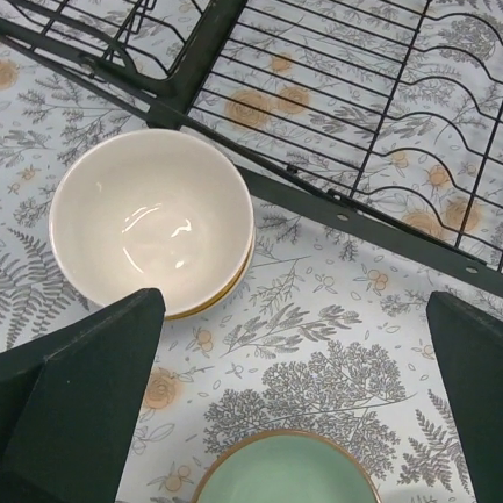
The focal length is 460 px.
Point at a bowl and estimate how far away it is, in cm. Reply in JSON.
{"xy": [151, 210], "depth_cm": 30.9}
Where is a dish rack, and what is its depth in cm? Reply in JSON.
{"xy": [360, 34], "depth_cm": 41.8}
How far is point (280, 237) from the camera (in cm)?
37.2
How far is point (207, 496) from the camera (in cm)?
27.9
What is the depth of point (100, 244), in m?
0.290
